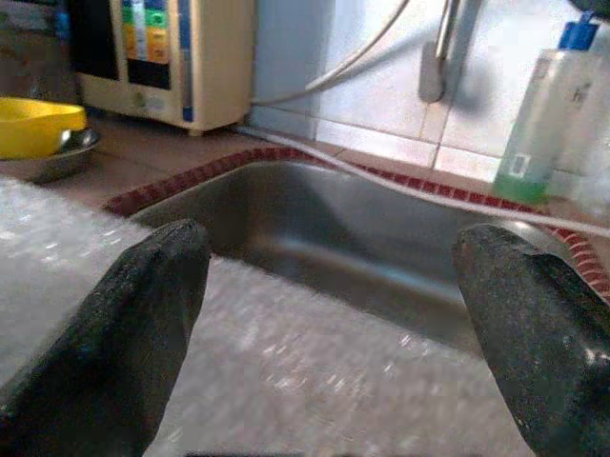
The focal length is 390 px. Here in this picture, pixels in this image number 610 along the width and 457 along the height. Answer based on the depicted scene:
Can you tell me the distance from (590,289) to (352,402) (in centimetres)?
10.0

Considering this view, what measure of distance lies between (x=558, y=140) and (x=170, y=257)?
47.8cm

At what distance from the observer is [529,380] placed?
0.231 ft

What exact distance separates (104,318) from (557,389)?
0.07m

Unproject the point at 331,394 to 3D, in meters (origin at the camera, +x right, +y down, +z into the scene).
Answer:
(0.011, 0.065, 0.146)

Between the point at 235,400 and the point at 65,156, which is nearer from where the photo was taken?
the point at 235,400

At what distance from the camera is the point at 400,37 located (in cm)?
50.5

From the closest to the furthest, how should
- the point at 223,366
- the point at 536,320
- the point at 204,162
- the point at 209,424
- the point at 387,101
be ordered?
1. the point at 536,320
2. the point at 209,424
3. the point at 223,366
4. the point at 204,162
5. the point at 387,101

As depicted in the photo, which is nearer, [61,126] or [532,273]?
[532,273]

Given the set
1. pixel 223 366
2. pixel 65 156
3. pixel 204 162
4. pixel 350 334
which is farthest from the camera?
pixel 204 162

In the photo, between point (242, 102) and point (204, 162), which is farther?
point (242, 102)

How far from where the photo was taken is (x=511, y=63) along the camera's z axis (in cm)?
46.6

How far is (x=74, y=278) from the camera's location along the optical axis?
0.19m

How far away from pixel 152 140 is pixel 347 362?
43.3 cm

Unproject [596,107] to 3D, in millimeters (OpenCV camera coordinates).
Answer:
(327, -130, 425)

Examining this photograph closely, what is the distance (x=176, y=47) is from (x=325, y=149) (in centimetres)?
23.9

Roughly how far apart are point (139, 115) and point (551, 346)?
0.56 meters

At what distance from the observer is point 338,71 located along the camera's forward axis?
0.55m

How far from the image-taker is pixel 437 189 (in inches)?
18.96

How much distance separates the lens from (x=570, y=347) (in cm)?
6.1

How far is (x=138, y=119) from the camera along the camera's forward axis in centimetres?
56.1

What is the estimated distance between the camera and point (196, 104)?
19.15 inches

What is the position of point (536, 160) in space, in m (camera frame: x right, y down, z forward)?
(0.268, -0.072, 0.437)
